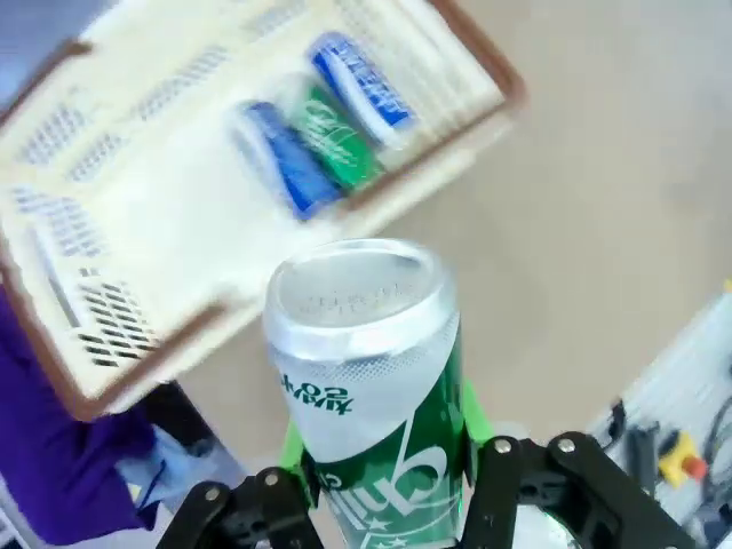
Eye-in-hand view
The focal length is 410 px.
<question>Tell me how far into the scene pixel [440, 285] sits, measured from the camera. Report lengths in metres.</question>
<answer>0.095 metres</answer>
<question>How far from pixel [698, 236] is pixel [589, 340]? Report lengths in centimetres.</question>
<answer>24.5 centimetres</answer>
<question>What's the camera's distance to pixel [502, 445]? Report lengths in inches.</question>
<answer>4.1 inches</answer>
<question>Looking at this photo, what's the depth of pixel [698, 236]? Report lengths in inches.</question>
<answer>18.1 inches</answer>
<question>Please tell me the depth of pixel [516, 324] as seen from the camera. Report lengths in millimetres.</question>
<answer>450 millimetres</answer>
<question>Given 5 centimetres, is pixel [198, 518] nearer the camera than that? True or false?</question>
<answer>false</answer>
